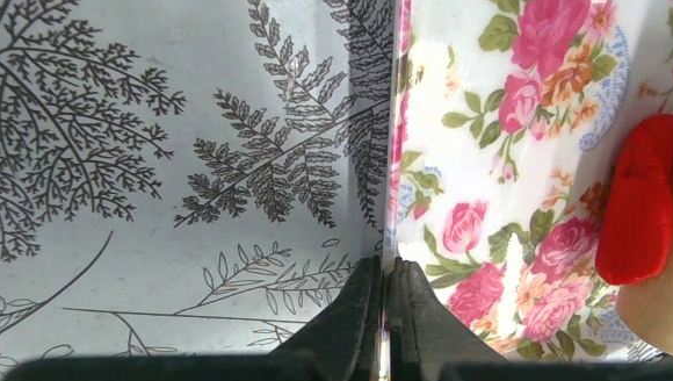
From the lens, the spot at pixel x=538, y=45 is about 131 mm away.
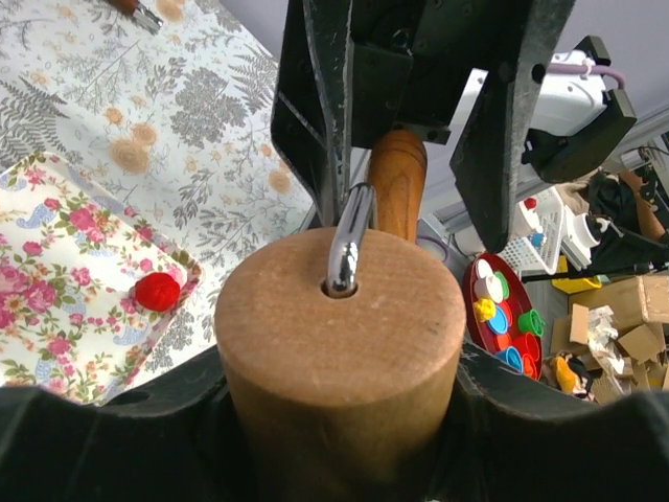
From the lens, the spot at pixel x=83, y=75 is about 558 mm away.
